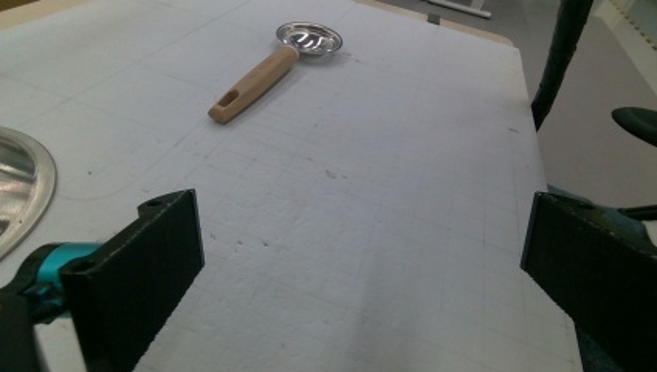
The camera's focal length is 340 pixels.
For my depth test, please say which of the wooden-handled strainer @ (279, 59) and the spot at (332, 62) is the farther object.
The spot at (332, 62)
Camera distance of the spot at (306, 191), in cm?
23.0 centimeters
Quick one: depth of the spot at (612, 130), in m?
1.578 meters
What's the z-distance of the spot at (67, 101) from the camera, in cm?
25.9 centimeters
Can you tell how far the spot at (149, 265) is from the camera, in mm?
71 millimeters
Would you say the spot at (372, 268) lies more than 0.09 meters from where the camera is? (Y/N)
Y
